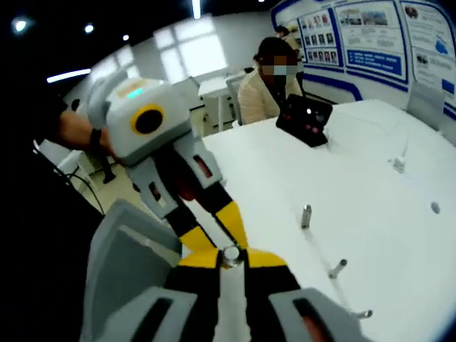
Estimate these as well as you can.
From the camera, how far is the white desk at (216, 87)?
199.6 cm
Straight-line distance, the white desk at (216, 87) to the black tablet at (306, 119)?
178.5 cm
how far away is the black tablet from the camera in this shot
51.5 cm
